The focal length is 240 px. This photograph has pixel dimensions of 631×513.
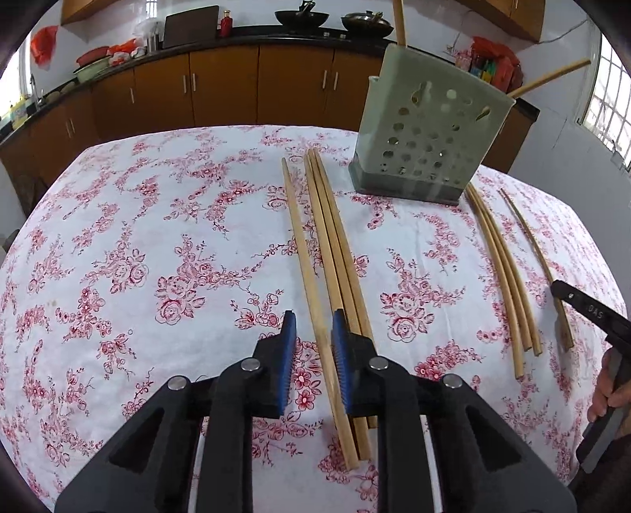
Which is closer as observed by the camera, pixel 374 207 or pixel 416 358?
pixel 416 358

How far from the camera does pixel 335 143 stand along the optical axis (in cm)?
28.4

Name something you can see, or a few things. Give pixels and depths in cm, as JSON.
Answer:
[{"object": "single chopstick", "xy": [305, 252], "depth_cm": 17.1}, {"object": "floral tabletop", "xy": [157, 237], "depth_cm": 16.3}, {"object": "grey perforated utensil holder", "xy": [426, 134], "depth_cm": 17.4}]

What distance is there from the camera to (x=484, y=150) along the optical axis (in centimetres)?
18.2

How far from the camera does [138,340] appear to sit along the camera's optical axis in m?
0.11

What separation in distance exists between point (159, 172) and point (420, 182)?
274mm

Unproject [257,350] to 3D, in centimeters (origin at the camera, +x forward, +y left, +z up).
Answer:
(8.8, 2.2, -3.6)

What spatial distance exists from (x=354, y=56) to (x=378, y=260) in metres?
1.26

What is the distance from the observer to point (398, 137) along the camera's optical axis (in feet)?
0.59

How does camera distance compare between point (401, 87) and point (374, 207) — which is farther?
point (374, 207)

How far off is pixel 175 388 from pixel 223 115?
1.43 m

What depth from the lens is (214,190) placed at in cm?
20.4

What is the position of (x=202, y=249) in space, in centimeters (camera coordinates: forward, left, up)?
(16.2, 8.0, 0.5)

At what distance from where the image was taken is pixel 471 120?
0.16 m

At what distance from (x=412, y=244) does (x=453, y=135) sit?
4.26 inches

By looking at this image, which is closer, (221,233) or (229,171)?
(221,233)

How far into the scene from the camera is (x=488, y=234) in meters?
0.21

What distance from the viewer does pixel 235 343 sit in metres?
0.12
